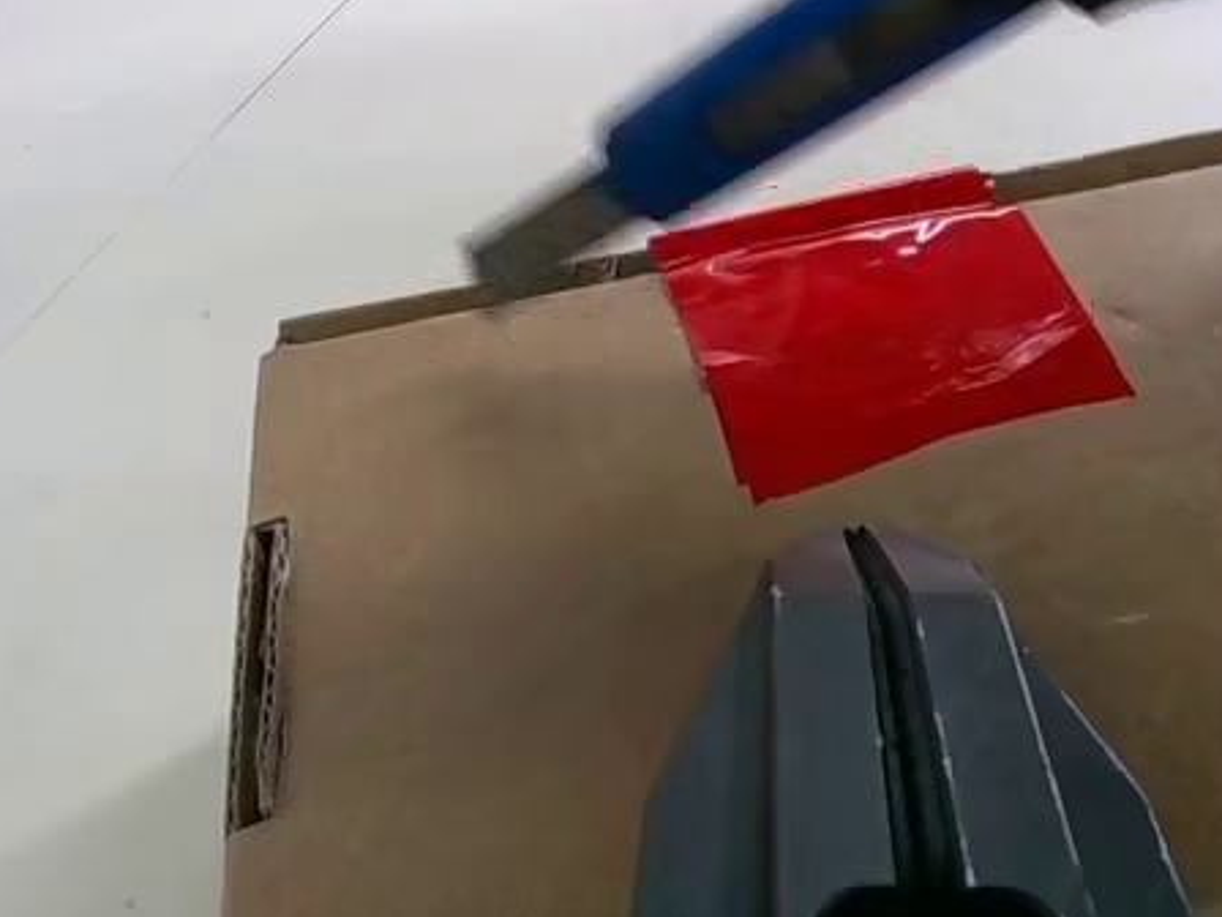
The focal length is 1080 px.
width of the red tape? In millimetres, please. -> 49
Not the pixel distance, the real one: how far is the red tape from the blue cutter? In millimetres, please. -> 34
